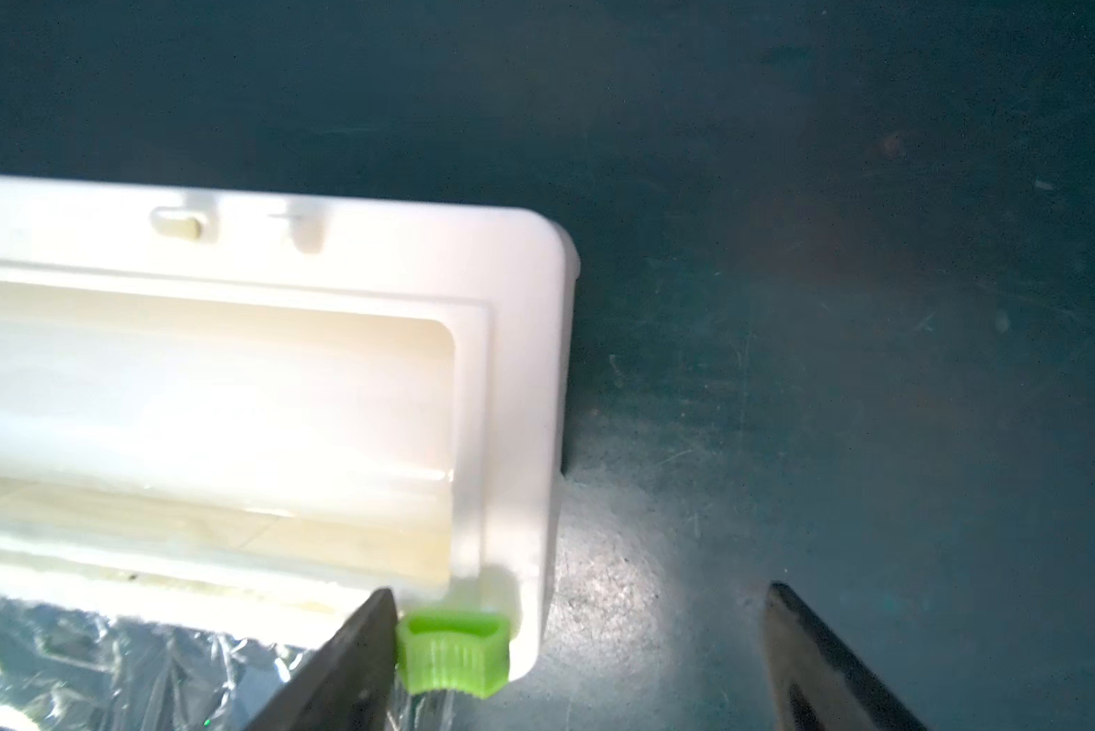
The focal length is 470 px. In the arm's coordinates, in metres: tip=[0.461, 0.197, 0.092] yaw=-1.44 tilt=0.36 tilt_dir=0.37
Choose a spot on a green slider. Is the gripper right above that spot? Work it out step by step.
Green slider: pixel (455, 652)
Spot straight below the gripper: (589, 489)
Error right in the image ≈ -0.024 m
Error up in the image ≈ -0.004 m
Image right, in the arm's axes = (cos(yaw), sin(yaw)) = (cos(-1.44), sin(-1.44)) = (0.130, -0.991)
Image up, in the arm's axes = (-sin(yaw), cos(yaw)) = (0.991, 0.130)
Move = error right × image right + error up × image up = -0.024 × (0.130, -0.991) + (-0.004) × (0.991, 0.130) = (-0.007, 0.023) m
New position = tip + move = (0.461, 0.197) + (-0.007, 0.023) = (0.454, 0.220) m
Length of the move = √((-0.007)² + 0.023²) = 0.024 m
Lined up (within 0.02 m)? 0.024 ≥ 0.02, so no
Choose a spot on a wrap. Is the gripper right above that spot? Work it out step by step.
Wrap: pixel (78, 703)
Spot straight below the gripper: (589, 489)
Error right in the image ≈ -0.213 m
Error up in the image ≈ -0.093 m
Image right, in the arm's axes = (cos(yaw), sin(yaw)) = (cos(-1.44), sin(-1.44)) = (0.130, -0.991)
Image up, in the arm's axes = (-sin(yaw), cos(yaw)) = (0.991, 0.130)
Move = error right × image right + error up × image up = -0.213 × (0.130, -0.991) + (-0.093) × (0.991, 0.130) = (-0.120, 0.199) m
New position = tip + move = (0.461, 0.197) + (-0.120, 0.199) = (0.341, 0.396) m
Length of the move = √((-0.120)² + 0.199²) = 0.232 m
Lined up (within 0.02 m)? 0.232 ≥ 0.02, so no
